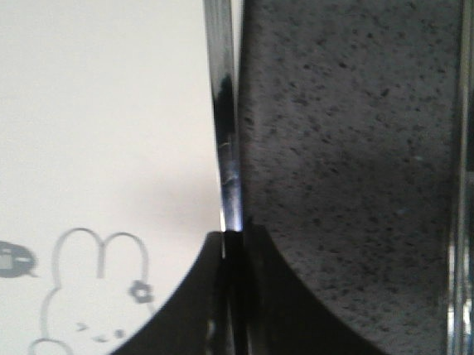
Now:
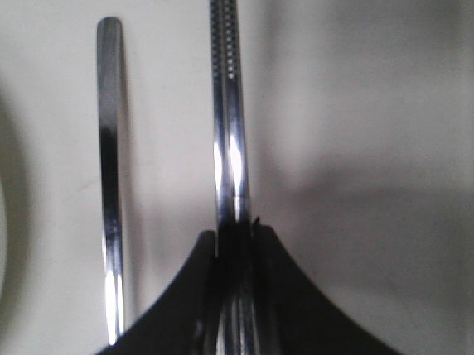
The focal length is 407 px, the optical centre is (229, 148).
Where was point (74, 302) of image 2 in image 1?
out of view
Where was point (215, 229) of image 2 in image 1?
on the gripper
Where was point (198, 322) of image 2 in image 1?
on the gripper
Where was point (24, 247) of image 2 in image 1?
out of view
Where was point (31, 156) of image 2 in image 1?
out of view
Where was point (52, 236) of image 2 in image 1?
out of view
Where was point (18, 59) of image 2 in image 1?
out of view
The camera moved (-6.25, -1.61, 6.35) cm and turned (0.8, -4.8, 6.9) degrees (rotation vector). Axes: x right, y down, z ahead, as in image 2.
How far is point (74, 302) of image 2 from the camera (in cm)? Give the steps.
In image 1: out of view, so can't triangulate
Depth by eye ≈ 15.8 cm
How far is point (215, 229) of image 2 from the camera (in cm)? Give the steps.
In image 1: it moves with the camera, so can't triangulate
Depth by eye ≈ 14.6 cm
